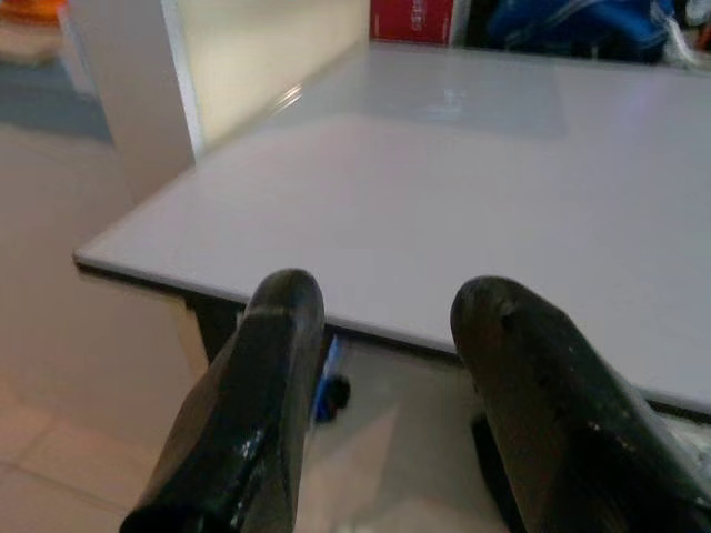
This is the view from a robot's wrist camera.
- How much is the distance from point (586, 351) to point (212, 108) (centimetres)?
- About 42.2 centimetres
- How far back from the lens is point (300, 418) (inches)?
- About 2.8 inches
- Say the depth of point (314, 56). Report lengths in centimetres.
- About 63.6 centimetres
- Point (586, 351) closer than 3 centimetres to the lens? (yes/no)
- No
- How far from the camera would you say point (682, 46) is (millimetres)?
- About 802 millimetres
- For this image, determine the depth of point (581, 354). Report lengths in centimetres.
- About 6.6 centimetres
